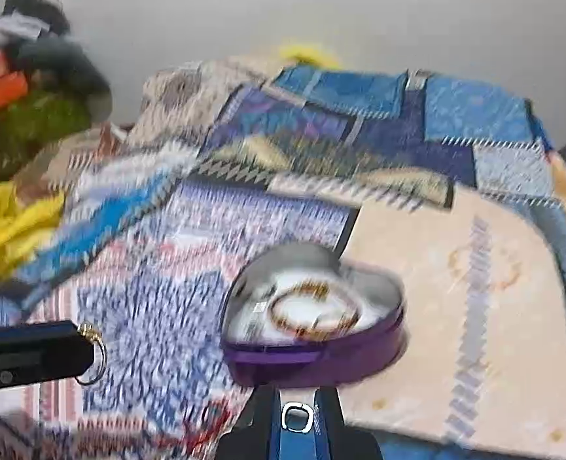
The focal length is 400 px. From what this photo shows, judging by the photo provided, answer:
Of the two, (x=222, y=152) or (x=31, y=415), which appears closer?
(x=31, y=415)

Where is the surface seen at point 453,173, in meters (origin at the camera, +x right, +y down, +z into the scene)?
(0.252, -0.092, 0.564)

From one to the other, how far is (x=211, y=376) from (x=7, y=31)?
186.2 centimetres

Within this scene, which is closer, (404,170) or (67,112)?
(404,170)

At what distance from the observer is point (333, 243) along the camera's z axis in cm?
30.9

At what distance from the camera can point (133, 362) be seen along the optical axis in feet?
0.72

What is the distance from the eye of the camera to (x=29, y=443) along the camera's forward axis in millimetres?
149

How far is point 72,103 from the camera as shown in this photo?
5.300 ft

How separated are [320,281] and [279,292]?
0.085 feet

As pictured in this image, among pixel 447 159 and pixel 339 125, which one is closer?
pixel 447 159

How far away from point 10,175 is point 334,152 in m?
1.66

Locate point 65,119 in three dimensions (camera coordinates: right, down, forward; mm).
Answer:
(-965, -534, 1587)

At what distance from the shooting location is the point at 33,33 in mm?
1365

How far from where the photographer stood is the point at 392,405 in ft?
0.58

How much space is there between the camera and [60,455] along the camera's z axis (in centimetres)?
15.0

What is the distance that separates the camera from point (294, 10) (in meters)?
1.32

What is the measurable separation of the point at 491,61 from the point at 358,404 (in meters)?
1.41

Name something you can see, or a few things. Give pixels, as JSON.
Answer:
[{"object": "small silver ring", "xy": [296, 415]}]
